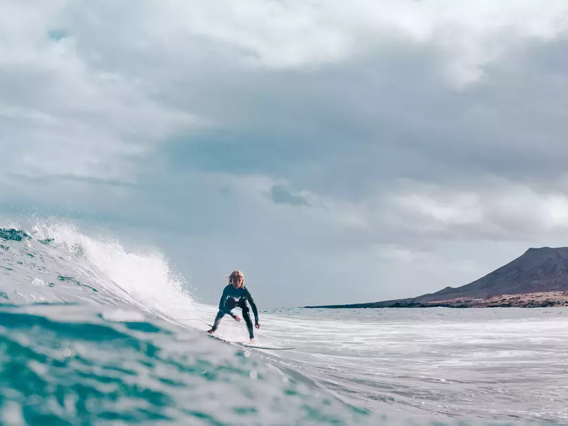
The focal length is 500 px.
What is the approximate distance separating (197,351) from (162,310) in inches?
495

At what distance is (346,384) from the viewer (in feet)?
31.7

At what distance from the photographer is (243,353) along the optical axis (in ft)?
24.8

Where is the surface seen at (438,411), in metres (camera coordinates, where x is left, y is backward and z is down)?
(-2.37, -7.88, 3.07)

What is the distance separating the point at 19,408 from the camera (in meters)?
5.34

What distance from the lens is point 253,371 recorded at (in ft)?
23.4

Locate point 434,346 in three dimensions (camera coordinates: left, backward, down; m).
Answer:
(-5.09, -17.29, 4.52)

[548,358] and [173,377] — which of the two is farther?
[548,358]

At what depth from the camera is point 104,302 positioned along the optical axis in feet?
30.9

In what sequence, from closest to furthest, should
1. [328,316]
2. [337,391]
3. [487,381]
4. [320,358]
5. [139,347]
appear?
[139,347] → [337,391] → [487,381] → [320,358] → [328,316]

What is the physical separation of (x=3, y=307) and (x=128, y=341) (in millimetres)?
1925

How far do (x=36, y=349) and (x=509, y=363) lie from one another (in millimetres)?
11294

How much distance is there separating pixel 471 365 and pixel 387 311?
5395 cm

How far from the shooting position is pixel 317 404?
6.88 meters

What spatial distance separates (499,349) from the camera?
52.4 ft

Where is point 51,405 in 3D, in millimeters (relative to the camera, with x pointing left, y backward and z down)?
(2637, -5624, 2184)

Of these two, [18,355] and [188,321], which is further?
[188,321]

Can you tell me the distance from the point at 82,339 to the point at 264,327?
58.8ft

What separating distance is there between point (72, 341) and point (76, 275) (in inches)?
303

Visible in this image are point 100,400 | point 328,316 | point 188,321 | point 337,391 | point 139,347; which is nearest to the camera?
point 100,400

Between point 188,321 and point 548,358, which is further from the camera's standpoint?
point 188,321

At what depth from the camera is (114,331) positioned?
7173mm

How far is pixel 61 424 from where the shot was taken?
212 inches
